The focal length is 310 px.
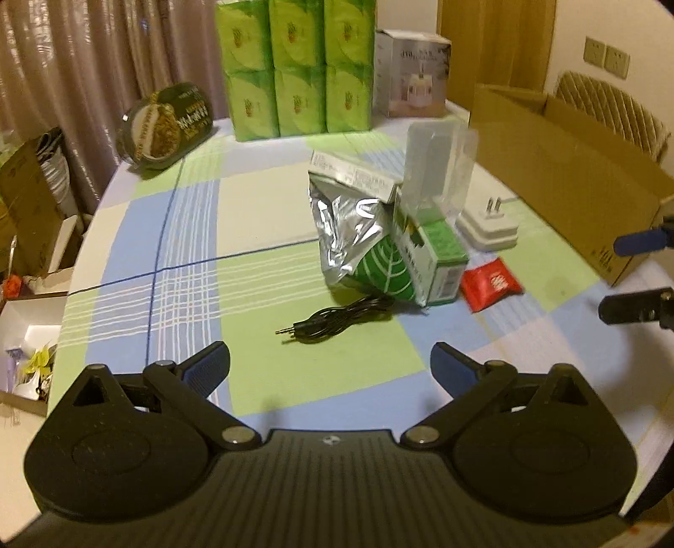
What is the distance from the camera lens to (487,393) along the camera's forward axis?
0.243 ft

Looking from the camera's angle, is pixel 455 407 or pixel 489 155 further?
pixel 489 155

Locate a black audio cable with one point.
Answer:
[332, 322]

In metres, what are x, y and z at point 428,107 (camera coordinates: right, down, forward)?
(0.202, -0.337, 0.576)

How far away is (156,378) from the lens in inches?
3.11

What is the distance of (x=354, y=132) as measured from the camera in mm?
527

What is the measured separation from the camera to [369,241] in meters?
0.262

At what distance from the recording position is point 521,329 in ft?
0.791

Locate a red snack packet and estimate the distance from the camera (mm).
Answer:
(490, 282), 260 mm

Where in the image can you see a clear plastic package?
(438,168)

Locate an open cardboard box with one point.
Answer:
(568, 168)

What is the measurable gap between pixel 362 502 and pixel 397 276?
0.734 ft

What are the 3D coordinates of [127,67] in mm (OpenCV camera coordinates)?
(-866, -855, 917)

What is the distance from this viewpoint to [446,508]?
39 mm

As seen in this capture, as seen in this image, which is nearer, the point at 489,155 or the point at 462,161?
the point at 462,161

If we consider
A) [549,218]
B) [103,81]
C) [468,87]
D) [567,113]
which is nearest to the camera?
[549,218]

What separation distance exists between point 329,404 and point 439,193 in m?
0.183

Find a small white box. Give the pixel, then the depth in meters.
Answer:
[354,170], 0.342 meters

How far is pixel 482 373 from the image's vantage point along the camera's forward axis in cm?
9.1

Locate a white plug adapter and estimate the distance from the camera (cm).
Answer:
(488, 223), 30.8 cm

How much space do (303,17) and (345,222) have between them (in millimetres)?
348

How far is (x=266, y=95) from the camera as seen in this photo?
455 mm

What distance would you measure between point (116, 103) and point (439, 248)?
4.873 ft
